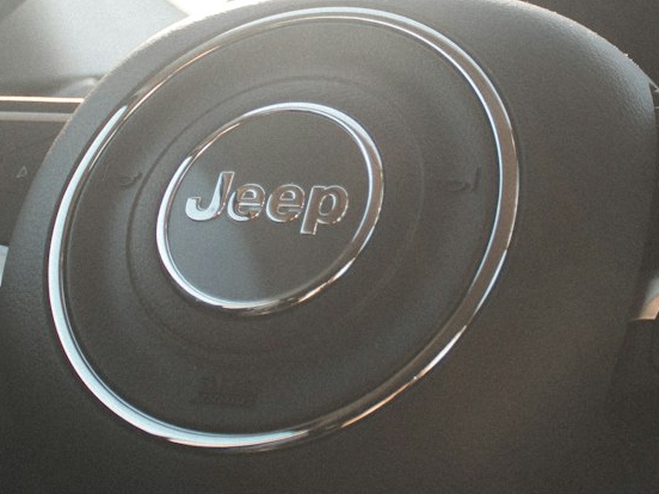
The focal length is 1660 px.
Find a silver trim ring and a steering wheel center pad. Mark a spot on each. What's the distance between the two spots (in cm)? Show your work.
Silver trim ring: at (417, 359), depth ~ 42.8 cm
Steering wheel center pad: at (373, 331), depth ~ 43.7 cm
Offset in the image plane ~ 1.3 cm
Depth offset = 43.7 - 42.8 = 0.9 cm
Total distance = sqrt(offset in the image plane**2 + depth offset**2) = sqrt(1.3**2 + 0.9**2) = 1.6 cm
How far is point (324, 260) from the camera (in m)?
0.449
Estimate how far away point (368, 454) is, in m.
0.426
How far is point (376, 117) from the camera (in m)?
0.475
